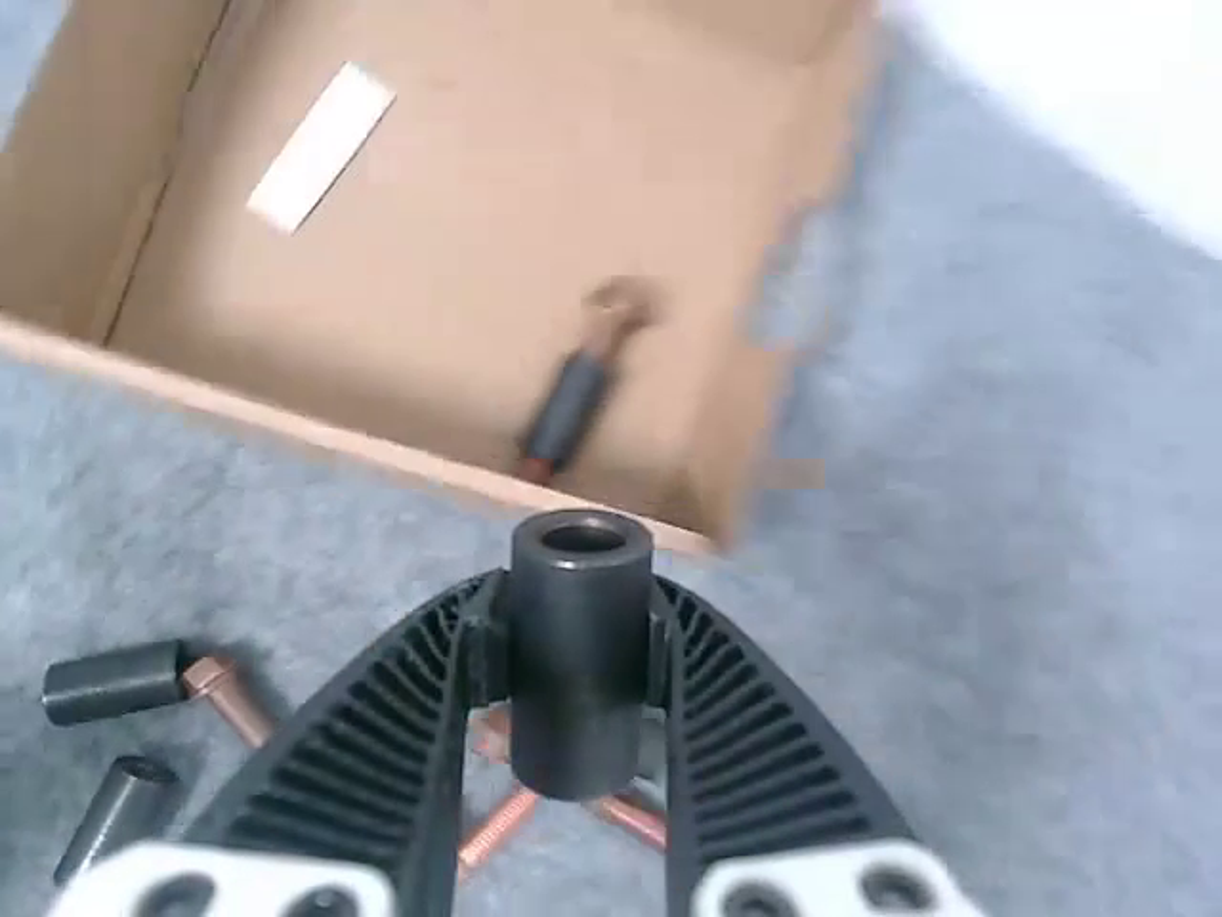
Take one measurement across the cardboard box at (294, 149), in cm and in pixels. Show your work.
True span: about 20.3 cm
Opposite edges: (37, 81), (759, 272)
Span in pixels = sqrt((759 - 37)^2 + (272 - 81)^2) = 747 px
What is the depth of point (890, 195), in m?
0.302
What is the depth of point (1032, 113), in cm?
31.4
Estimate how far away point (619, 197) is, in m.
0.283
